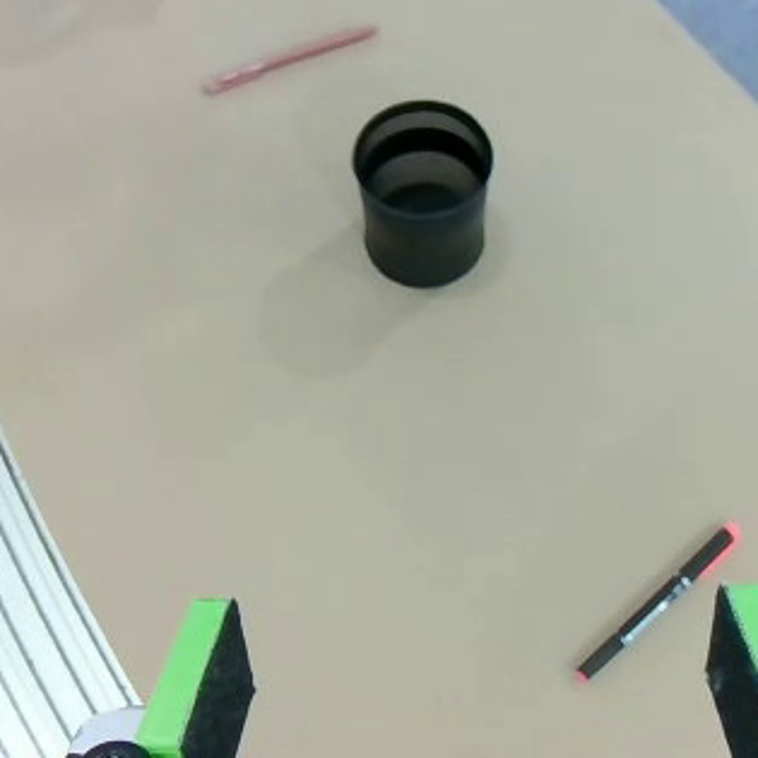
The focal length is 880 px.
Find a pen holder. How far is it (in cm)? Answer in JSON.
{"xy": [419, 157], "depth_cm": 55.4}
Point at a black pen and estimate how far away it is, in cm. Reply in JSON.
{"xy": [723, 542], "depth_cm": 52.0}
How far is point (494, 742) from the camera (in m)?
0.485
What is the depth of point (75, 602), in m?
0.631
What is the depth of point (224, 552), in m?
0.518
